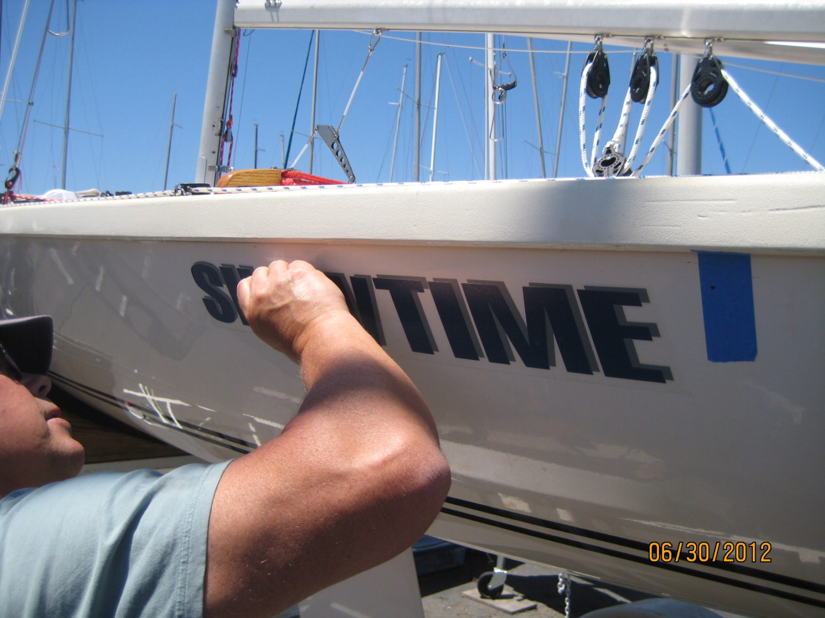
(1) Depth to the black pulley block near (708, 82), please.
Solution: The distance between the lens and the black pulley block near (708, 82) is 98.1 centimetres.
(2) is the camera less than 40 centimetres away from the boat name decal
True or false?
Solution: False
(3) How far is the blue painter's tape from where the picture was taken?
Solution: In this image, the depth of the blue painter's tape is roughly 71.4 centimetres.
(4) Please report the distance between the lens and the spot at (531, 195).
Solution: In camera coordinates, the spot at (531, 195) has a depth of 75.9 centimetres.
